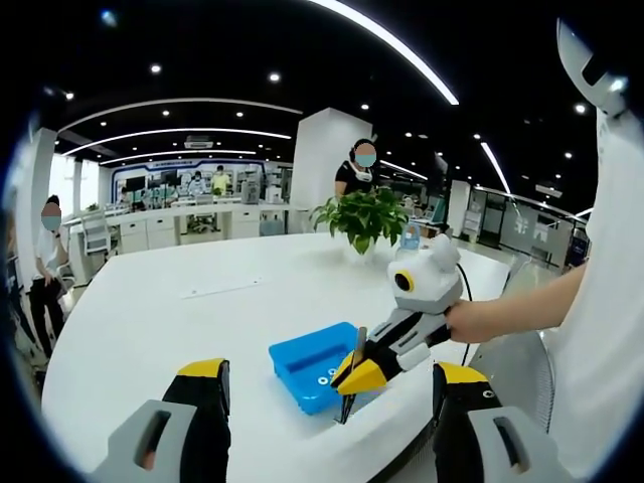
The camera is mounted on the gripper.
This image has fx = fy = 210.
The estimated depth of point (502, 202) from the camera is 14.9 feet.
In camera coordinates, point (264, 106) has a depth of 9.4 feet.
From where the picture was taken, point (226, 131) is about 12.6 feet away.
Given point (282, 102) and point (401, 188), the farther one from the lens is point (401, 188).
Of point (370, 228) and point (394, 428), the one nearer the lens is point (394, 428).
